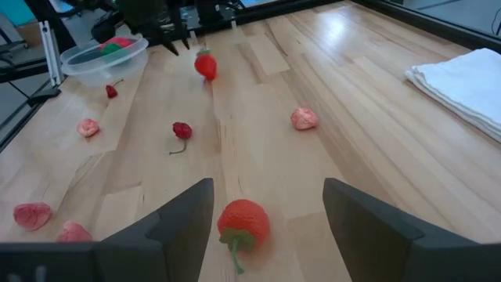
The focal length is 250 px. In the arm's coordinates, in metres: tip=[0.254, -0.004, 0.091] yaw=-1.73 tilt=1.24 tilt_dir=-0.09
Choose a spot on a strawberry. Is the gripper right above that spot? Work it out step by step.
Strawberry: pixel (244, 220)
Going straight down, the gripper lands: below the image
Offset right in the image ~ -0.028 m
Offset up in the image ~ 0.035 m
Image right, in the arm's axes = (cos(yaw), sin(yaw)) = (cos(-1.73), sin(-1.73)) = (-0.159, -0.987)
Image up, in the arm's axes = (-sin(yaw), cos(yaw)) = (0.987, -0.159)
Move = offset right * image right + offset up * image up = -0.028 * (-0.159, -0.987) + 0.035 * (0.987, -0.159) = (0.039, 0.022) m
New position = tip + move = (0.254, -0.004) + (0.039, 0.022) = (0.293, 0.018) m
Distance to move = sqrt(0.039**2 + 0.022**2) = 0.045 m
Lined up (within 0.02 m)? 0.045 >= 0.02, so no
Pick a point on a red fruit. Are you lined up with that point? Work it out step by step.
Red fruit: pixel (206, 65)
Going straight down, the gripper lands: below the image
Offset right in the image ~ -0.095 m
Offset up in the image ~ 0.332 m
Image right, in the arm's axes = (cos(yaw), sin(yaw)) = (cos(-1.73), sin(-1.73)) = (-0.159, -0.987)
Image up, in the arm's axes = (-sin(yaw), cos(yaw)) = (0.987, -0.159)
Move = offset right * image right + offset up * image up = -0.095 * (-0.159, -0.987) + 0.332 * (0.987, -0.159) = (0.343, 0.041) m
New position = tip + move = (0.254, -0.004) + (0.343, 0.041) = (0.597, 0.037) m
Distance to move = sqrt(0.343**2 + 0.041**2) = 0.345 m
Lined up (within 0.02 m)? 0.345 >= 0.02, so no
